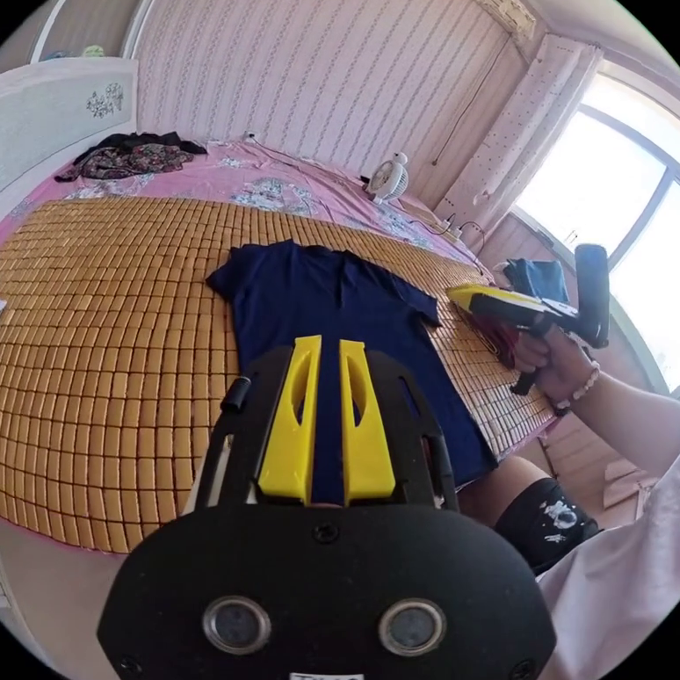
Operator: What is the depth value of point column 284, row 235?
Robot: around 80.0 centimetres
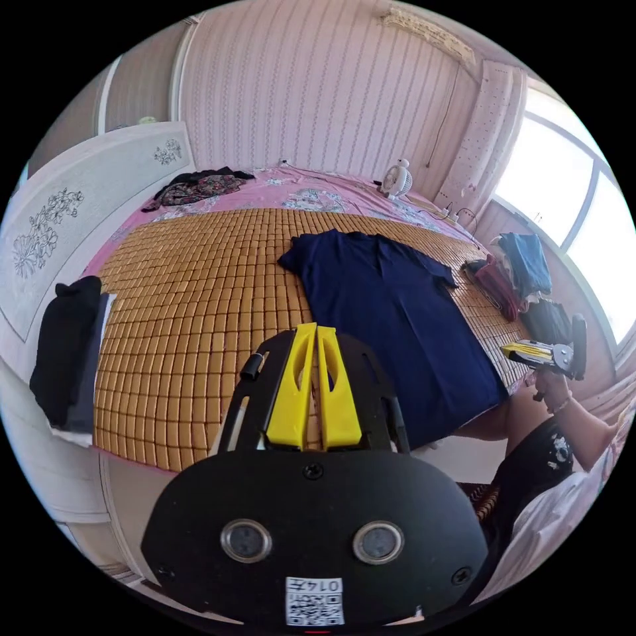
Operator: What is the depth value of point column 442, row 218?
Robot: around 132.6 centimetres
